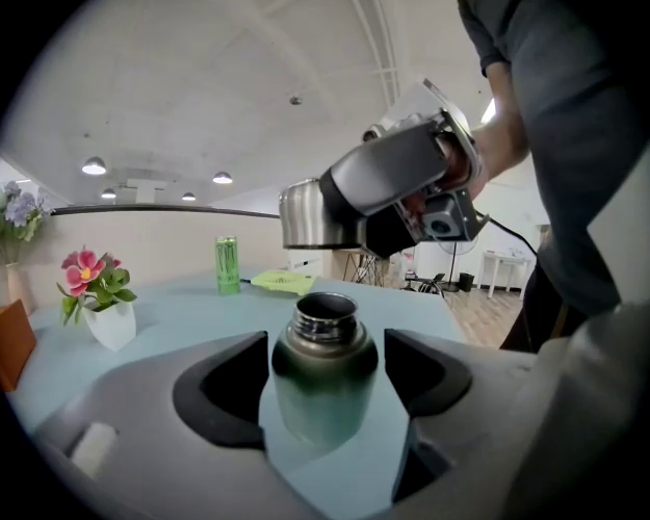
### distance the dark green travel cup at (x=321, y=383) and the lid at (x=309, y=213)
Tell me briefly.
roughly 0.09 m

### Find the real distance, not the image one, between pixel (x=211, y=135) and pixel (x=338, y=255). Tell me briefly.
~4.50 m

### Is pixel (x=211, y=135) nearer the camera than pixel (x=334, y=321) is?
no

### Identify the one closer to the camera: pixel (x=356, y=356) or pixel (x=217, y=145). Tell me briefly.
Pixel (x=356, y=356), by the look of it.

